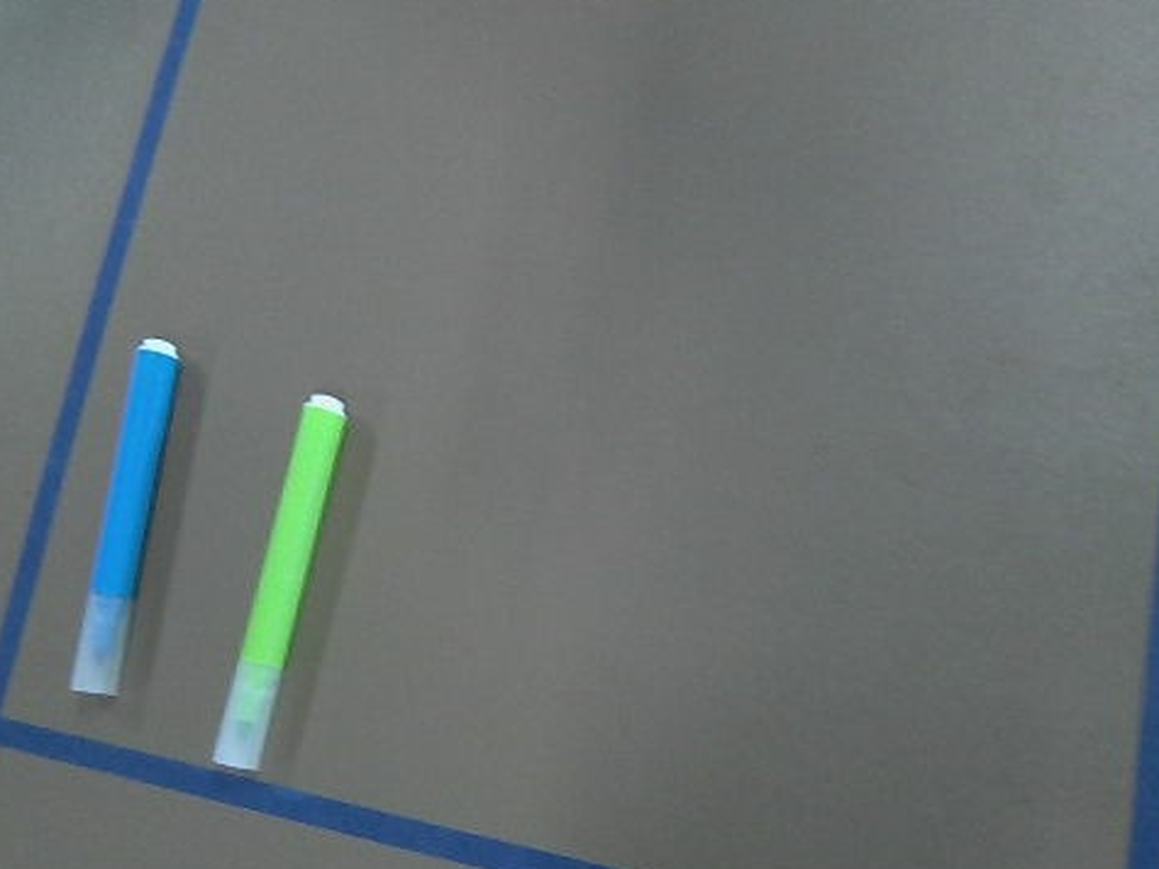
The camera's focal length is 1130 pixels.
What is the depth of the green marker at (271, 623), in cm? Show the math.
Physical size ≈ 13.3 cm
Edges: (234, 768), (330, 397)
Size in pixels = √((330 - 234)² + (768 - 397)²) = 383 px
Distance = focal length · physical size / size in pixels = 1130 · 13.3 / 383 = 39.2 cm
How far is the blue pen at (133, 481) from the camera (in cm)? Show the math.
Physical size ≈ 13.3 cm
Edges: (92, 692), (162, 340)
Size in pixels = √((162 - 92)² + (692 - 340)²) = 359 px
Distance = focal length · physical size / size in pixels = 1130 · 13.3 / 359 = 41.9 cm
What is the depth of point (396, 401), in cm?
41.4
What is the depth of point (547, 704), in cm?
37.5
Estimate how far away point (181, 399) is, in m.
0.434
